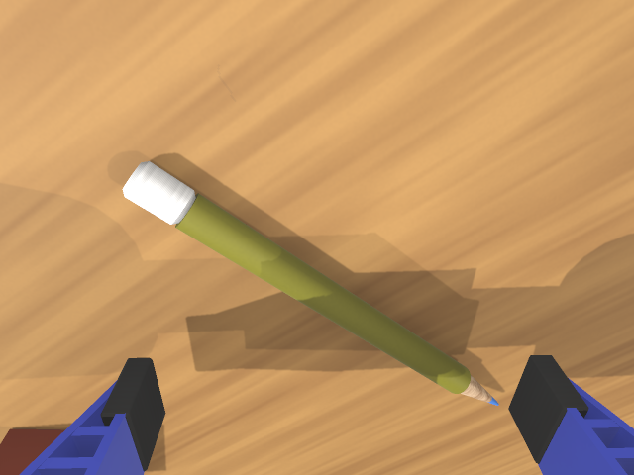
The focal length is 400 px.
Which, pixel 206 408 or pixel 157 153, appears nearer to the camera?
pixel 157 153

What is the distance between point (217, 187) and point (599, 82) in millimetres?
77

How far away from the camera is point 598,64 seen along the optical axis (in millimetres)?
75

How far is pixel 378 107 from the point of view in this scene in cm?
7.6

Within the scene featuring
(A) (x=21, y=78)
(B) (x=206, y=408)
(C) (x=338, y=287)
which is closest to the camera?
(A) (x=21, y=78)

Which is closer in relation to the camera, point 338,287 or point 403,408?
point 338,287

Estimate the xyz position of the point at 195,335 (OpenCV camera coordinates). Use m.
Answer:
(-0.030, 0.025, 0.101)

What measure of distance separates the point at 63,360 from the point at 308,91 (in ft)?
0.293

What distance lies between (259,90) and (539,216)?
67 millimetres

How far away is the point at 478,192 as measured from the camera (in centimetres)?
8.7

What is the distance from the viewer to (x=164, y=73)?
70 millimetres

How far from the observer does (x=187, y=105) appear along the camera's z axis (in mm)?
73

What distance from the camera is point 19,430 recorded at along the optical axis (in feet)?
0.367

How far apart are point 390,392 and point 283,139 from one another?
3.20 inches

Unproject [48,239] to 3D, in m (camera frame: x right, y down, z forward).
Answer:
(-0.056, 0.001, 0.084)

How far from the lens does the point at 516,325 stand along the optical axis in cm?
10.8

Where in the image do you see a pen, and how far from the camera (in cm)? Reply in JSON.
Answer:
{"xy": [293, 276], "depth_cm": 8.5}

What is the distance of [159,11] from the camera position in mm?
65
